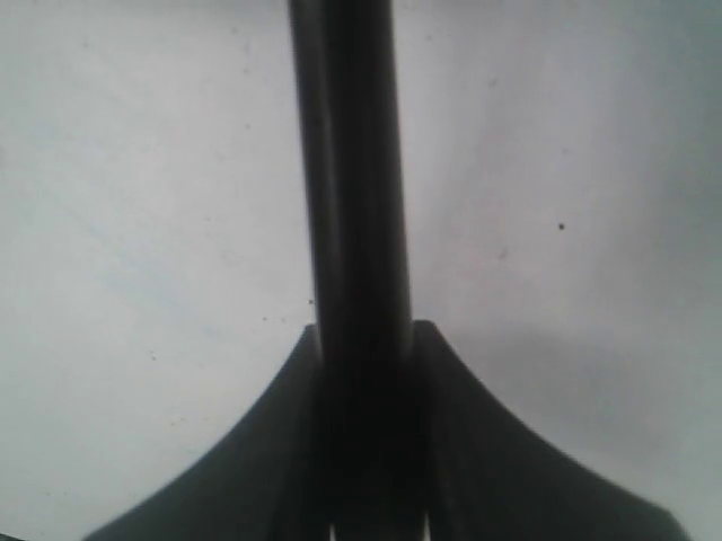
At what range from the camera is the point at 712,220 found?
0.127m

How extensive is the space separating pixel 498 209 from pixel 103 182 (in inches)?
4.02

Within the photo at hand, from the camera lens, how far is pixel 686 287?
0.136m

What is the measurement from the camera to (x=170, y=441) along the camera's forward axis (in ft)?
0.630

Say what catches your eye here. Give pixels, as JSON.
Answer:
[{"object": "knife", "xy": [351, 169]}]

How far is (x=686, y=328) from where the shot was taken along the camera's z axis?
14.1 centimetres

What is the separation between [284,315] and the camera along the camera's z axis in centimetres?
15.9

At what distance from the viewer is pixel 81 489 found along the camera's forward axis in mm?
212

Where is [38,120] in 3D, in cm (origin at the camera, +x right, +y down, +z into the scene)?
(-8.1, -3.2, 14.2)

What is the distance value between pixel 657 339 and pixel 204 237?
0.121 m

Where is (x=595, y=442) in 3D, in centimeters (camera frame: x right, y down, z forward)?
(6.8, 5.7, 16.3)

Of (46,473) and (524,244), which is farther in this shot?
(46,473)

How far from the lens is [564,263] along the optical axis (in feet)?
0.453

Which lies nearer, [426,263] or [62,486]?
[426,263]

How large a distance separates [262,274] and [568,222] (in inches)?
3.16

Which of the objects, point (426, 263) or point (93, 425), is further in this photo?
point (93, 425)

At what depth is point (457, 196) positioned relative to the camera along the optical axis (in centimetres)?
13.4
